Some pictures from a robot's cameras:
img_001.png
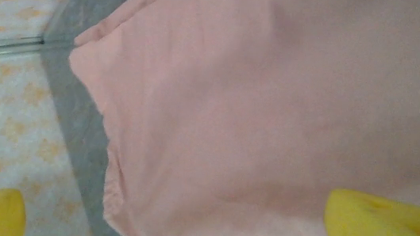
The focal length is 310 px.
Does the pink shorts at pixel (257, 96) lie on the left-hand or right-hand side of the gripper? right
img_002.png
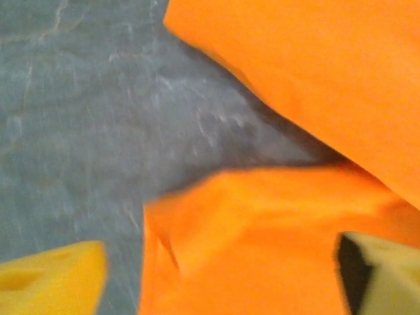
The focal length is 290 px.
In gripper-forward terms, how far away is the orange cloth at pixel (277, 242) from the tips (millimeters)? 84 mm
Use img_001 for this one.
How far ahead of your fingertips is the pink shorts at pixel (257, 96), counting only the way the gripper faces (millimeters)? 137 mm
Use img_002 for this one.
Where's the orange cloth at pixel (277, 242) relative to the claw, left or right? right
